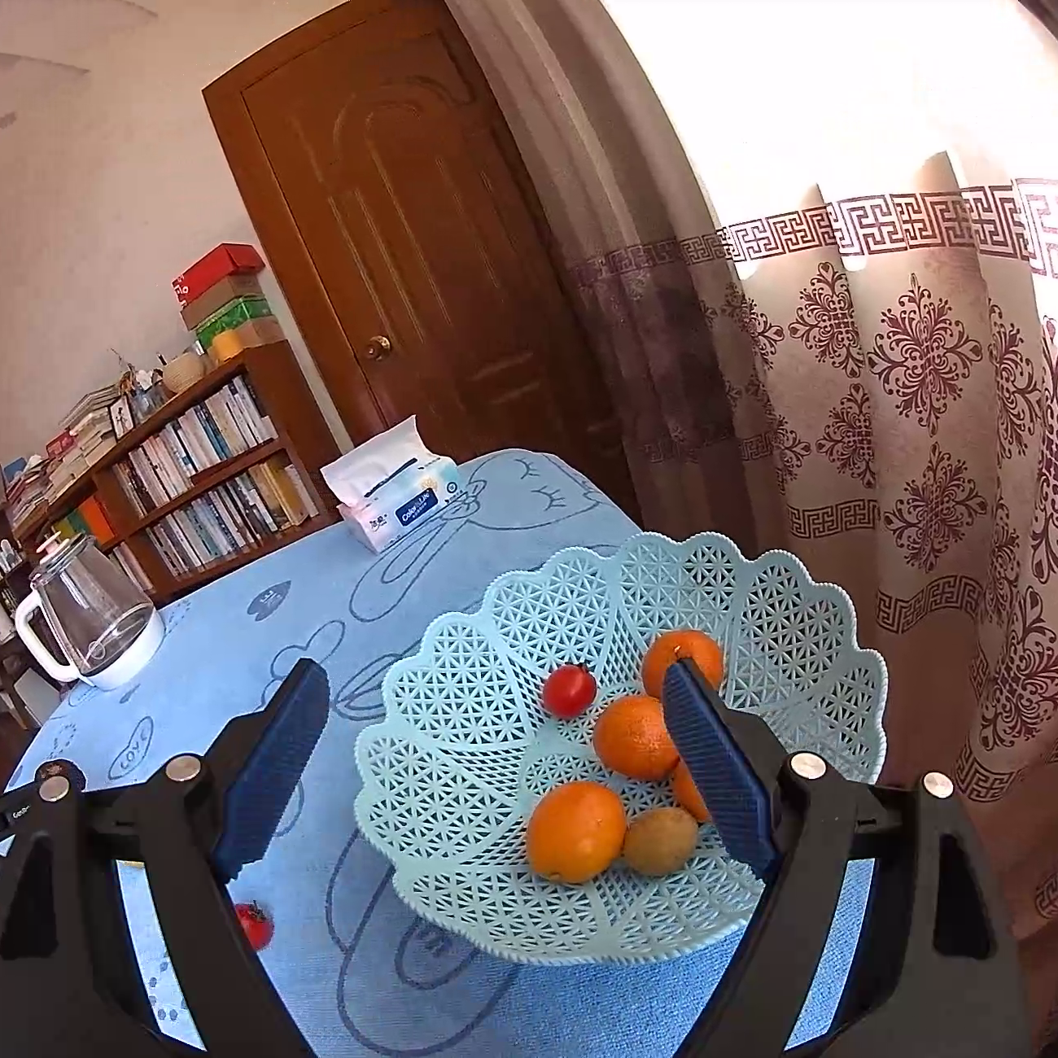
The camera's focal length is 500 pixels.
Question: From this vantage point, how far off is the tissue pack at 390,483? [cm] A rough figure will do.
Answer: About 53 centimetres

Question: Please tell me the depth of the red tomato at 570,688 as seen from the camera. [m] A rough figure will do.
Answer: About 0.23 metres

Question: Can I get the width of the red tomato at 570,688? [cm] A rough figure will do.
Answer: About 3 centimetres

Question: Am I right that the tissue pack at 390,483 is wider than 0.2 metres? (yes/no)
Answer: No

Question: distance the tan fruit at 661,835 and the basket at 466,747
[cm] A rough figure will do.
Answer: About 11 centimetres

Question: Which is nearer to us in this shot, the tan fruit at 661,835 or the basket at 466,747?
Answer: The tan fruit

